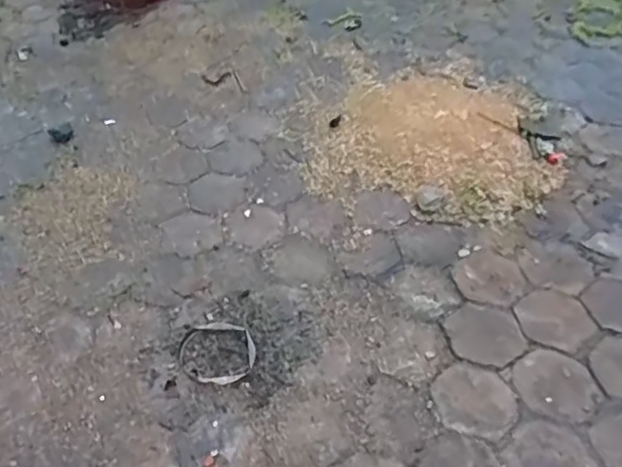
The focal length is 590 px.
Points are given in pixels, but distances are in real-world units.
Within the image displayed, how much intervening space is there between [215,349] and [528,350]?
0.959 meters

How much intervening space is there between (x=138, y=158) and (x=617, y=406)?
2000mm

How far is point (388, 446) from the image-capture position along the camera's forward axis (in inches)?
64.49

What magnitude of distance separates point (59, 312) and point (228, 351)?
1.996 ft

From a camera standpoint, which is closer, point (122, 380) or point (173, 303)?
point (122, 380)

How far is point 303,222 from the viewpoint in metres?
2.313

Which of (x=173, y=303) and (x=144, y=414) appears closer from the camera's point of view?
(x=144, y=414)

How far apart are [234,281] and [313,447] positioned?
656 mm

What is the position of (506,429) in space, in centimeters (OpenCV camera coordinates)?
(53.6, 54.5, 171.9)

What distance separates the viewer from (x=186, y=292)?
1993 millimetres

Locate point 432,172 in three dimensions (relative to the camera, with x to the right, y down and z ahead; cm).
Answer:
(49.1, -25.1, 254.8)

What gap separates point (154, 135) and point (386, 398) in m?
1.671

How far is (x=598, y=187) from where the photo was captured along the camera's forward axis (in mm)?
2585

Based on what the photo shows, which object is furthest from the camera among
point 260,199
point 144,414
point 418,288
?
point 260,199

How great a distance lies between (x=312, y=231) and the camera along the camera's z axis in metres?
2.285

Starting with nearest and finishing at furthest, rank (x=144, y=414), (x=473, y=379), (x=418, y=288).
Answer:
(x=144, y=414)
(x=473, y=379)
(x=418, y=288)

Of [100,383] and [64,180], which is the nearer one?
[100,383]

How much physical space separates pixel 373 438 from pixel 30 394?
3.322ft

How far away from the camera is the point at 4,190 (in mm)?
2358

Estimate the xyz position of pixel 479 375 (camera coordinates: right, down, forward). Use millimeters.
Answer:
(495, 426, 1849)

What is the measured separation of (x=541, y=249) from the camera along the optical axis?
2.280m

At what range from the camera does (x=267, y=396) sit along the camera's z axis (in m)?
1.716

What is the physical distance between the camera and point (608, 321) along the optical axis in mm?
2061
